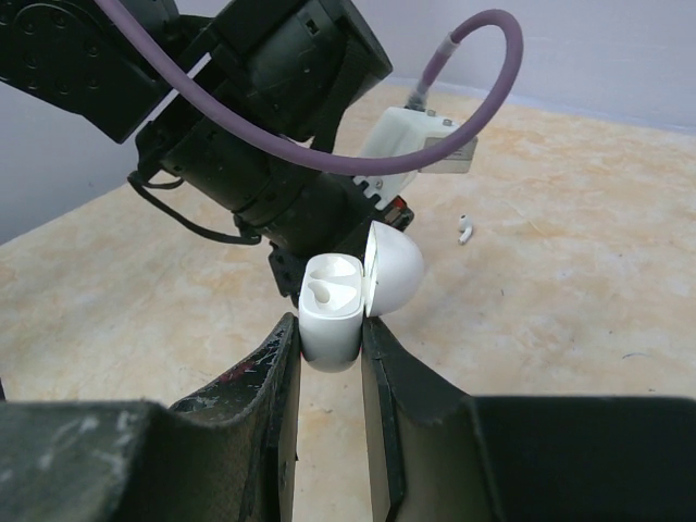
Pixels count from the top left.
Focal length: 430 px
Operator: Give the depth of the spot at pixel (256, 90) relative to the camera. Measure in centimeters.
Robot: Estimated at 19.3 centimeters.
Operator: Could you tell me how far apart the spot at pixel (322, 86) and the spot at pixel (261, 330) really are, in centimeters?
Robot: Approximately 24.0 centimeters.
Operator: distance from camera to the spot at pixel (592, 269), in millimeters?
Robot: Somewhere near 362 millimeters.
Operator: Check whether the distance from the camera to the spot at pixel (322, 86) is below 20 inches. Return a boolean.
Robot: true
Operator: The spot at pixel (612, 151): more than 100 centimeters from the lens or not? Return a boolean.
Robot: false
